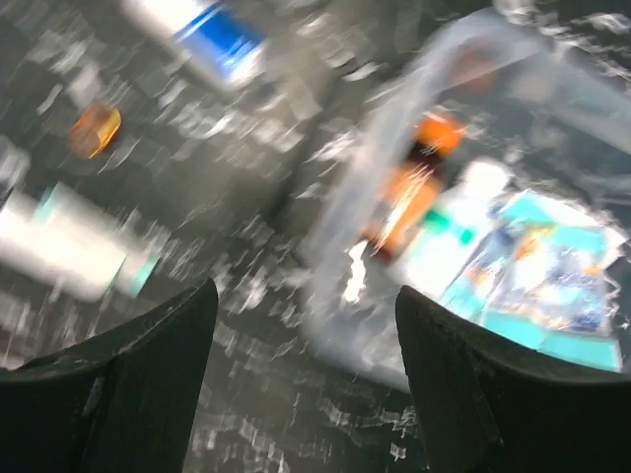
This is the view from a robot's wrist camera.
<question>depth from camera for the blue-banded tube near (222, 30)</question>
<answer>Maybe 0.260 m.</answer>
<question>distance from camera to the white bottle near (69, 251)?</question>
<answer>The white bottle near (69, 251) sits about 0.282 m away.</answer>
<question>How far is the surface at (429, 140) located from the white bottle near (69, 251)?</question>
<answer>Roughly 0.268 m.</answer>
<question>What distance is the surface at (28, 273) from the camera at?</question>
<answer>0.285 m, roughly.</answer>
